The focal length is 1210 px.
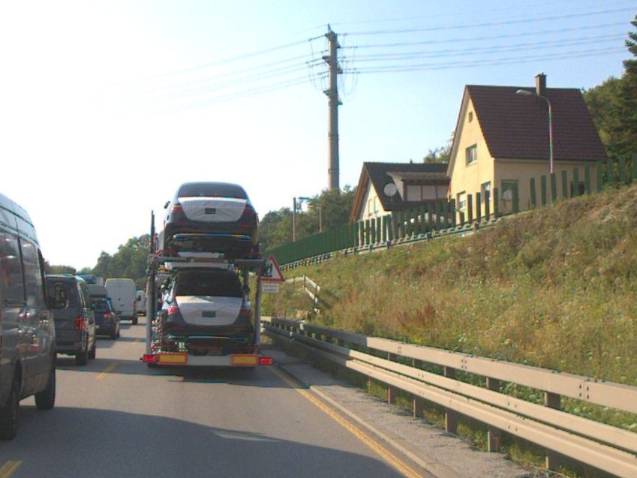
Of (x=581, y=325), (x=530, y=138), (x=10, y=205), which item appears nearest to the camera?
(x=10, y=205)

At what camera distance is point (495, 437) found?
41.3ft

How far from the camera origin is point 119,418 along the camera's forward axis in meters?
15.3

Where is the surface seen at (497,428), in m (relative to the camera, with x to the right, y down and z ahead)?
(1.82, 1.84, 12.52)

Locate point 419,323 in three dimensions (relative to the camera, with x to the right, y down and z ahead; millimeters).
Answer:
(2560, 2039, 31067)

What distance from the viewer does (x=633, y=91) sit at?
254ft

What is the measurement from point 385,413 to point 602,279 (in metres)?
18.4

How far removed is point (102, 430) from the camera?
13919 millimetres

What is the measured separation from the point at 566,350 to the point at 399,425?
7.99 m

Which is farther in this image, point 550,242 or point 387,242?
point 387,242

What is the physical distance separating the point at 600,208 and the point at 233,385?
2063 cm

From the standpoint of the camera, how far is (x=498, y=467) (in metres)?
10.9

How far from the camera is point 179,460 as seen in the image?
37.9ft

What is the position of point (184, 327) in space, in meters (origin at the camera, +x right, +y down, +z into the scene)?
(-2.54, 1.59, 22.70)

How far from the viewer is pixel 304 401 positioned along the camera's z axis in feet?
60.8

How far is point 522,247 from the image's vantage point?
41.5 meters

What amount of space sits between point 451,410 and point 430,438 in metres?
1.32

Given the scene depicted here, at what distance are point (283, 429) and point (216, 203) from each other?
899 cm

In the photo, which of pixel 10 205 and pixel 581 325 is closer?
pixel 10 205

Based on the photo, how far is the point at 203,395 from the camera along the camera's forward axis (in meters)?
19.5

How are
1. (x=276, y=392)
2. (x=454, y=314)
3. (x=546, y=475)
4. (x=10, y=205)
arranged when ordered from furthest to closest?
1. (x=454, y=314)
2. (x=276, y=392)
3. (x=10, y=205)
4. (x=546, y=475)

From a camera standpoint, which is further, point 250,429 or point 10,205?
point 250,429

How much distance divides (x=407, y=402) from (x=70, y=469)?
321 inches
